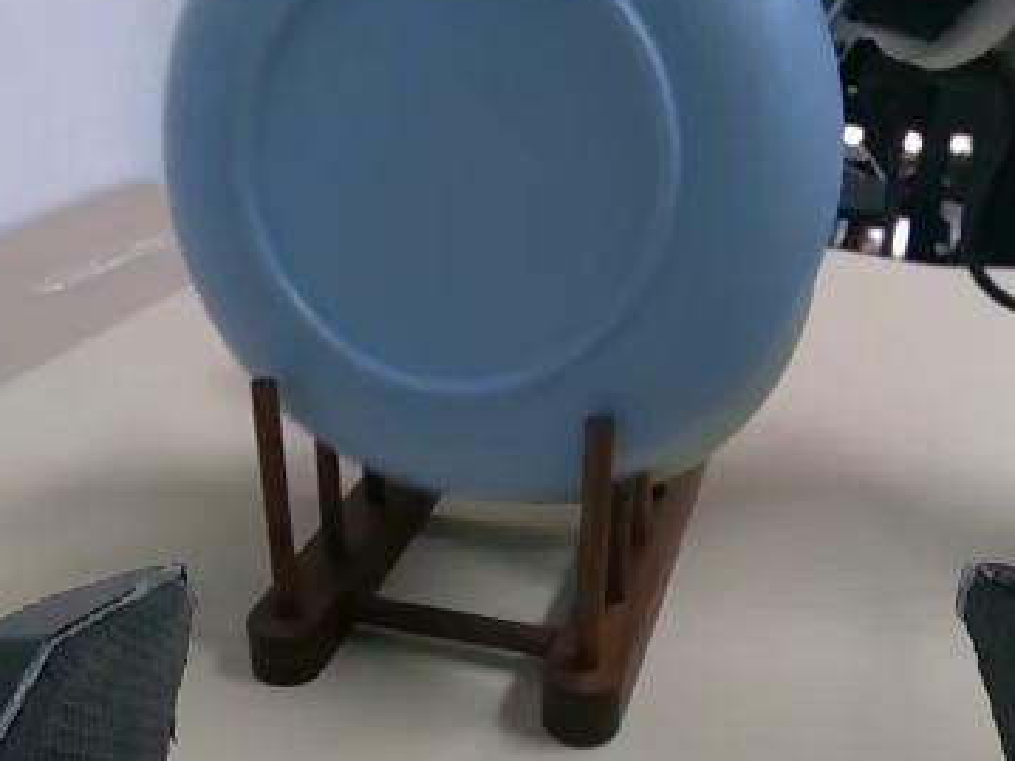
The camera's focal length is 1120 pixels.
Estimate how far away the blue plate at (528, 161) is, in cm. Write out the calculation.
Physical size ≈ 17.5 cm
Edges: (168, 161), (838, 161)
Size in pixels = 838 - 168 = 670 px
Distance from the camera = focal length * physical size / size in pixels = 1120 * 17.5 / 670 = 29.3 cm
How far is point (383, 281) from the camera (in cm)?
29.2
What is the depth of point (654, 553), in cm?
37.5
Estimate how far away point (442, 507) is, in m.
0.430
